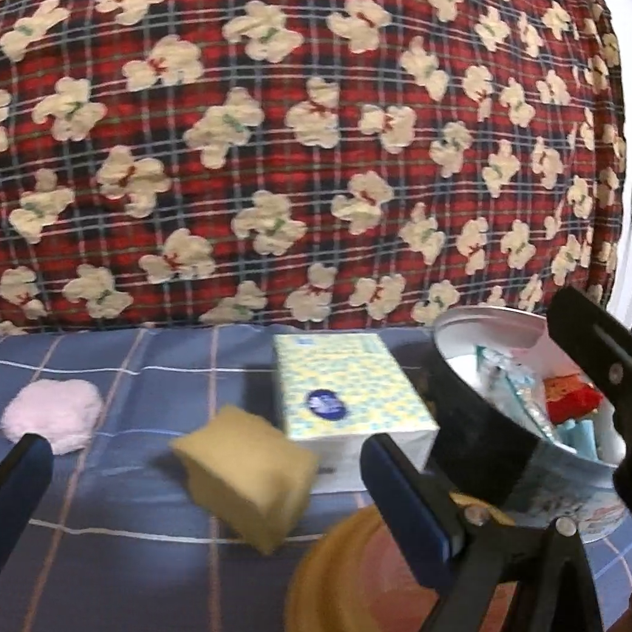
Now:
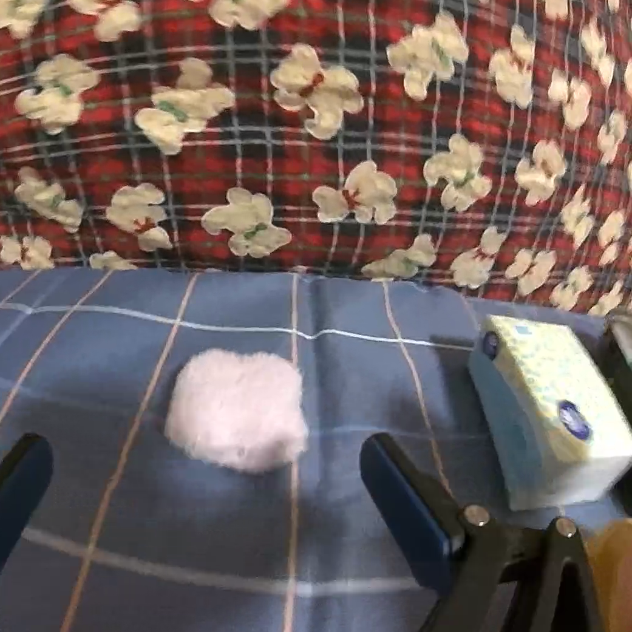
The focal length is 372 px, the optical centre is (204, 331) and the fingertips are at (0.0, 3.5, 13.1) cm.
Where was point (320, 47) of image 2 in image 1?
[131, 144]
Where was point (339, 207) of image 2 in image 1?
[164, 269]
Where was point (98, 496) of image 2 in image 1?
out of view
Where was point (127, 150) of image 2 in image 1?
[6, 242]
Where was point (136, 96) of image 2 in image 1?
[9, 200]
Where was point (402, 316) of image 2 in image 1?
[225, 352]
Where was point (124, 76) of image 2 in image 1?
[1, 185]
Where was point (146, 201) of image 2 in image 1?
[24, 280]
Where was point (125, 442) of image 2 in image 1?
out of view
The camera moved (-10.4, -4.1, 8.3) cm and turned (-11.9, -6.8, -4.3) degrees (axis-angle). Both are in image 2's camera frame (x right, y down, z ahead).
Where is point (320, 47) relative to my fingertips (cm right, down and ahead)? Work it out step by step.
Same point in image 1: (131, 144)
Lens distortion: too large to triangulate
Depth ≈ 20.4 cm
Right of the camera ≈ 8.5 cm
Down from the camera ≈ -20.9 cm
From the fingertips = (right, down, depth) − fingertips = (8.5, -20.9, 20.4) − (0.0, 3.5, 13.1) = (8.5, -24.4, 7.3) cm
Would the fingertips close on that exact spot? no
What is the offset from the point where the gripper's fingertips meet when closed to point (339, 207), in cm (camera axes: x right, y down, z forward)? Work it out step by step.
Same point in image 1: (164, 269)
Lens distortion: too large to triangulate
Depth ≈ 29.0 cm
Right of the camera ≈ 11.4 cm
Down from the camera ≈ -10.6 cm
From the fingertips = (right, down, depth) − fingertips = (11.4, -10.6, 29.0) − (0.0, 3.5, 13.1) = (11.4, -14.1, 15.9) cm
Would the fingertips close on that exact spot? no
